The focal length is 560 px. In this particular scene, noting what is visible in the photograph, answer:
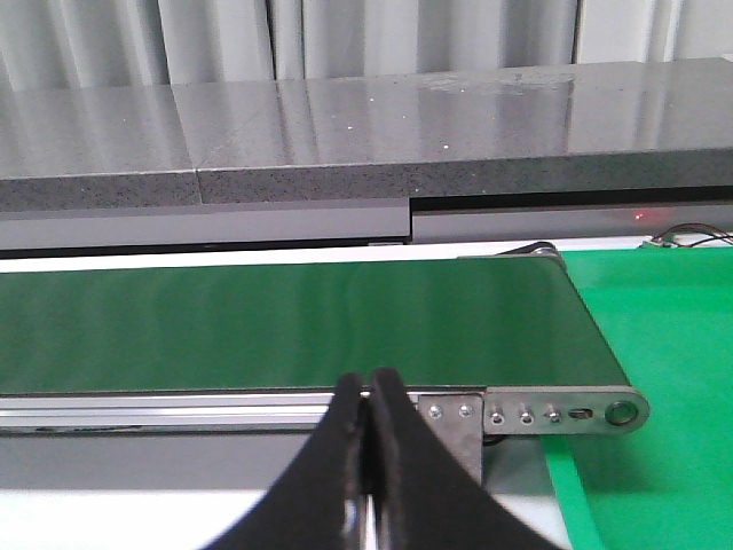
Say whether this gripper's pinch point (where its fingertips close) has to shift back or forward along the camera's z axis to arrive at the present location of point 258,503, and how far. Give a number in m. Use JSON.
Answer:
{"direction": "back", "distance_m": 0.045}

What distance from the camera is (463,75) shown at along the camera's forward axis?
101.9cm

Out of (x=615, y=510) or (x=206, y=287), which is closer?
(x=615, y=510)

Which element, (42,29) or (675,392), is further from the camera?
(42,29)

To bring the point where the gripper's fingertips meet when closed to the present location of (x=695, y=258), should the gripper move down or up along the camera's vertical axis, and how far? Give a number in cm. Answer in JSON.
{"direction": "up", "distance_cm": 3.5}

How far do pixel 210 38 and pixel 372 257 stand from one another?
74.7 cm

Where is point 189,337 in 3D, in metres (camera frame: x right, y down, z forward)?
(-0.108, 0.047, 0.351)

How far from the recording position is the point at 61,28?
111.4 centimetres

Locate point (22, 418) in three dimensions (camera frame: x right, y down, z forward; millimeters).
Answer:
(-187, 86, 312)

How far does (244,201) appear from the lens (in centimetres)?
59.3

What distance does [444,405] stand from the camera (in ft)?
0.97

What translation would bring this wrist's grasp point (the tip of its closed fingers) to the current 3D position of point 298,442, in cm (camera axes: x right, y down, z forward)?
(-4.4, 8.5, 24.8)

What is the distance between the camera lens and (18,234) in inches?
24.83

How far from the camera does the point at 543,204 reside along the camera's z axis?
1.988ft

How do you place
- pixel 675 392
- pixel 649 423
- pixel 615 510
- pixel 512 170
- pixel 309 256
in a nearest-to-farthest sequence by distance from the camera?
pixel 615 510 → pixel 649 423 → pixel 675 392 → pixel 512 170 → pixel 309 256

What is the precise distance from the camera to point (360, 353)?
0.33 metres

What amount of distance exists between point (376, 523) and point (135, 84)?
1.23m

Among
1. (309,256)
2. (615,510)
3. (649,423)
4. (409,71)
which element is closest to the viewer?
(615,510)

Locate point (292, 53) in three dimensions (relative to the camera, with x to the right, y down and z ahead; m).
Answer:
(-0.136, -0.403, 1.096)

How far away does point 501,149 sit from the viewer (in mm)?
591

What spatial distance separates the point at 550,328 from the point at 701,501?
0.383 ft

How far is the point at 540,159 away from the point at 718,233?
0.672 ft

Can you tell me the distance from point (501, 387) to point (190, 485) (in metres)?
0.19

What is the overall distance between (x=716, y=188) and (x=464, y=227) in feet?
0.84

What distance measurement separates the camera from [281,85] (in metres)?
1.02

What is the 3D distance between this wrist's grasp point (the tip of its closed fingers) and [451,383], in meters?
0.19

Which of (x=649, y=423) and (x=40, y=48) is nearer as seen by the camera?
(x=649, y=423)
